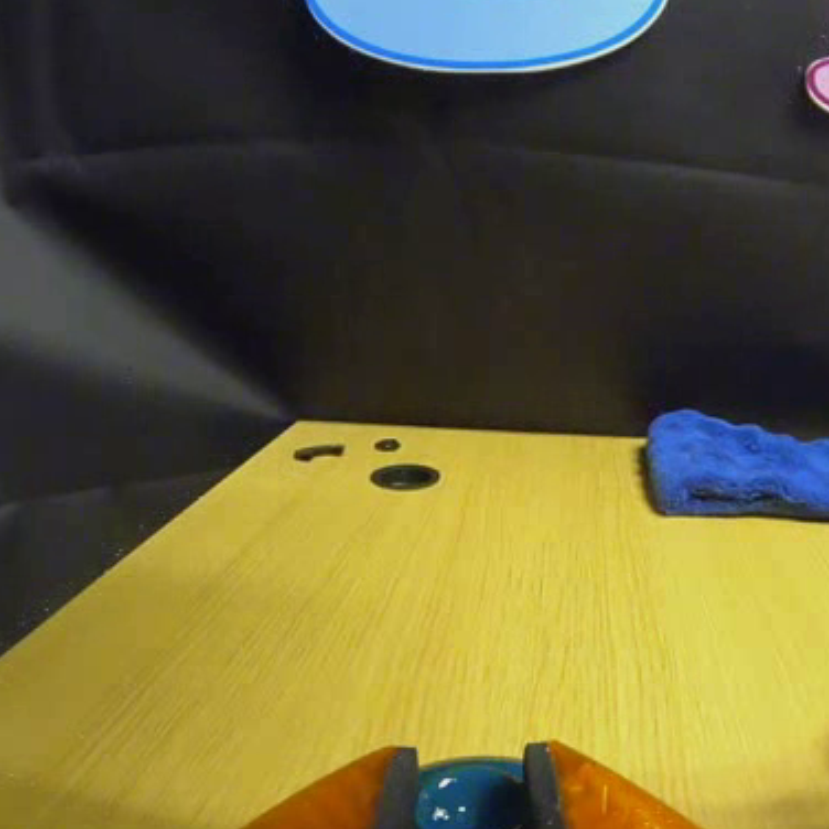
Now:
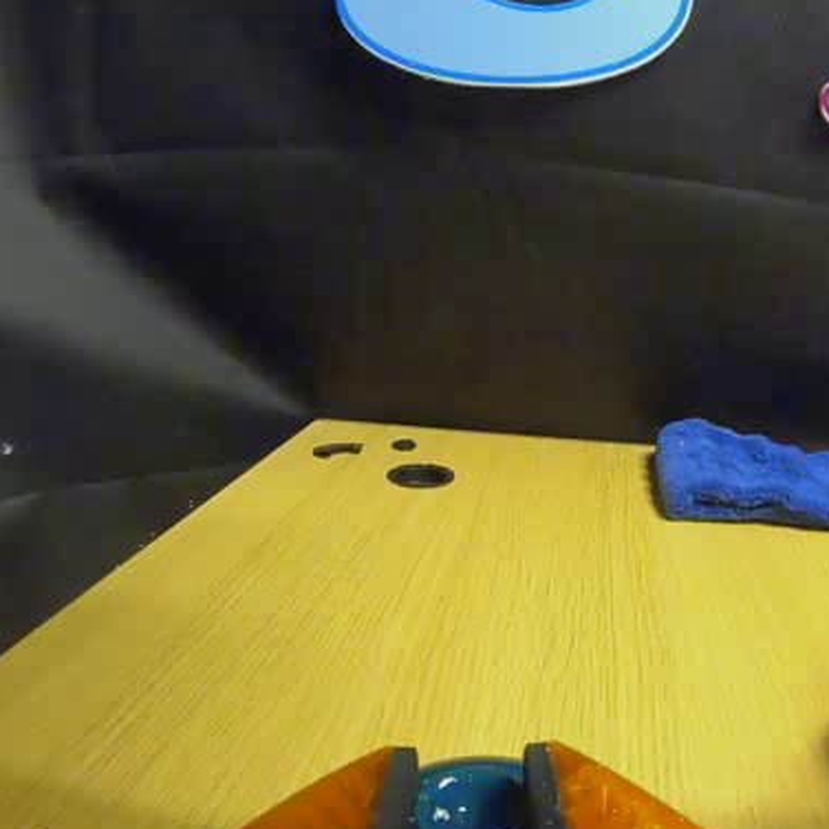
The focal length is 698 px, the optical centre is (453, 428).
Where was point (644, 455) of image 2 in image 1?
[635, 448]
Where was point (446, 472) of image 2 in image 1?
[431, 472]
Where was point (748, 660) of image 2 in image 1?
[753, 660]
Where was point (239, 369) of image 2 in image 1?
[215, 372]
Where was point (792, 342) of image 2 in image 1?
[782, 329]
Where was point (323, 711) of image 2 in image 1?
[318, 712]
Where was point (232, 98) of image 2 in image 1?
[200, 93]
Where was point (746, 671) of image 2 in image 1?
[751, 672]
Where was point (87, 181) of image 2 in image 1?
[53, 184]
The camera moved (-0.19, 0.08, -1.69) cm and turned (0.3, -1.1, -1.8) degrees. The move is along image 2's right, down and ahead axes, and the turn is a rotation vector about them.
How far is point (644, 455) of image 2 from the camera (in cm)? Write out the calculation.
In image 1: (635, 448)
Lens distortion: small
Corrected for the turn = (635, 448) rotated by (-0.3, 1.1, 1.8) degrees = (649, 458)
Shift in x = 649 - 644 = 5 px, too small to triangulate
Depth by eye ~ 64.4 cm
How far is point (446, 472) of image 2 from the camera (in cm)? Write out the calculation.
In image 1: (431, 472)
Lens distortion: small
Corrected for the turn = (431, 472) rotated by (-0.3, 1.1, 1.8) degrees = (443, 475)
Shift in x = 443 - 446 = -3 px, too small to triangulate
Depth by eye ~ 59.1 cm
